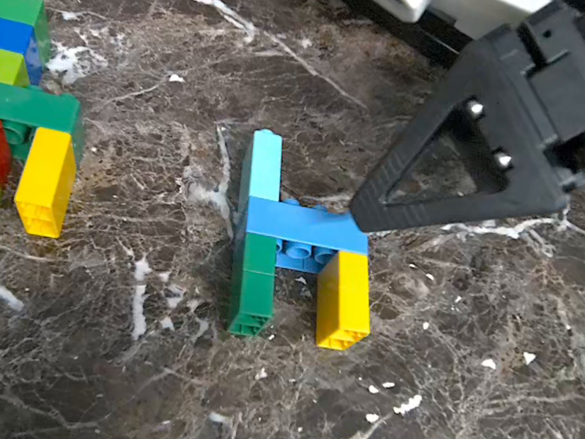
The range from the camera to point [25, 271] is 21.8 cm.
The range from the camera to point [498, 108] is 18.7 cm.
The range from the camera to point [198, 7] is 33.1 cm.
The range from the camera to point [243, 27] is 33.6 cm.
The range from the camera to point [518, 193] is 18.6 cm.
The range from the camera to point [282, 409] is 22.8 cm.
